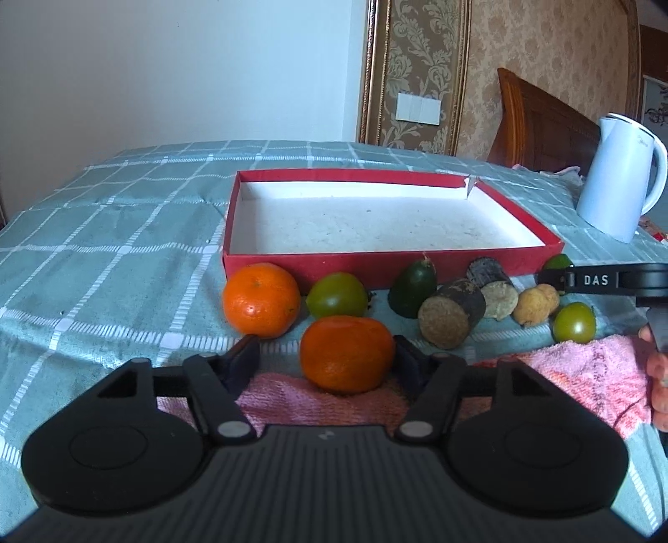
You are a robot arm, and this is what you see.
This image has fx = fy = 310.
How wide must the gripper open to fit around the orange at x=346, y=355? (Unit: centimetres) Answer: About 4.4 centimetres across.
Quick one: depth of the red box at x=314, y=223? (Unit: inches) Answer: Its depth is about 11.9 inches.
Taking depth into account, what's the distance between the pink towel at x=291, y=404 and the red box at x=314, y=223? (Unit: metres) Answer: Around 0.207 metres.
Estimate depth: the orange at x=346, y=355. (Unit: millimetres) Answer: That's 131 millimetres.
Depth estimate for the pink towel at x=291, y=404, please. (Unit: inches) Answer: 4.8 inches from the camera.
